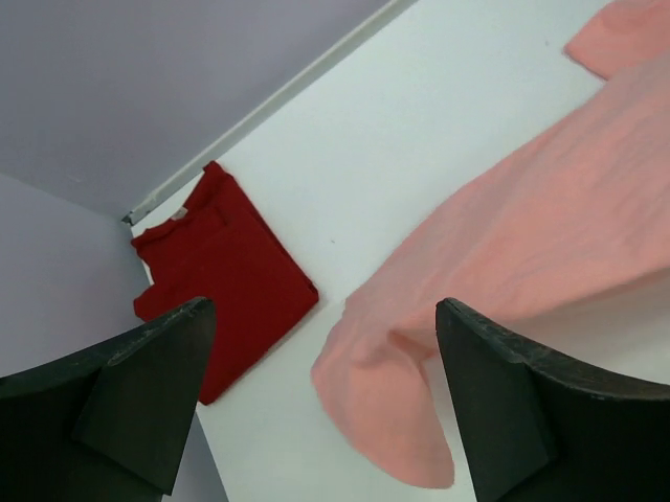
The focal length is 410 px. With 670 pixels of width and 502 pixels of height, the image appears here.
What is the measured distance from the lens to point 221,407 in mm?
532

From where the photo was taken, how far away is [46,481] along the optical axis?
0.069 meters

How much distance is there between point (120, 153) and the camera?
2.014ft

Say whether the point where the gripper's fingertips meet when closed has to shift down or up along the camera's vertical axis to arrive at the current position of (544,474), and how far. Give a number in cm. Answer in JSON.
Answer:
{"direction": "down", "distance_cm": 2.2}

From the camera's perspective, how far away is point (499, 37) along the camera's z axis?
0.534 m

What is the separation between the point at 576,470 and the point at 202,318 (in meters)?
0.114

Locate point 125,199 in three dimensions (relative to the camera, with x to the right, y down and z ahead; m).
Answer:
(-0.361, -0.098, 0.689)

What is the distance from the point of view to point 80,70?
19.30 inches

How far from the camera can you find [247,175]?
0.626 m

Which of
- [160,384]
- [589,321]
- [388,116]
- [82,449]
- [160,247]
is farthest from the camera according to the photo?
[160,247]

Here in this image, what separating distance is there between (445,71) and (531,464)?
1.859ft

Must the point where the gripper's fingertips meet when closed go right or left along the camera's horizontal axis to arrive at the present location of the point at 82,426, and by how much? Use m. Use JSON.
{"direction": "left", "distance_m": 0.041}

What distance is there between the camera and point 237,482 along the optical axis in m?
0.495

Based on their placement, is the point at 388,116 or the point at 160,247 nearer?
the point at 388,116

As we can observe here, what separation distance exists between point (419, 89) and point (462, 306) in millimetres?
499

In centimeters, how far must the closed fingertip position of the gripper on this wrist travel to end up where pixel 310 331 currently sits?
37.8

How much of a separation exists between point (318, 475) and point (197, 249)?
0.334 meters

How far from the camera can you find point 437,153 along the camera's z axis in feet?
1.711

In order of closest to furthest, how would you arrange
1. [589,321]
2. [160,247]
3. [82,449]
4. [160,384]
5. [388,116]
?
[82,449] → [160,384] → [589,321] → [388,116] → [160,247]

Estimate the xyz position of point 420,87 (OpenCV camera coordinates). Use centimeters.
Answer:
(11.2, -23.2, 55.7)

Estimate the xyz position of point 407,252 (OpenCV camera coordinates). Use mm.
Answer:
(80, -5, 471)

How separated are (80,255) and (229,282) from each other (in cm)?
22.8

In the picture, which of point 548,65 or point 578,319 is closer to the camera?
point 578,319

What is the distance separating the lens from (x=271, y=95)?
0.657m

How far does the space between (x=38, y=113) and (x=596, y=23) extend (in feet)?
2.281

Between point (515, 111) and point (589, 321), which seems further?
point (515, 111)

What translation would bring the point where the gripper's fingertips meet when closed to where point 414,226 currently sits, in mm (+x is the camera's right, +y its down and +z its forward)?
(100, -54, 356)
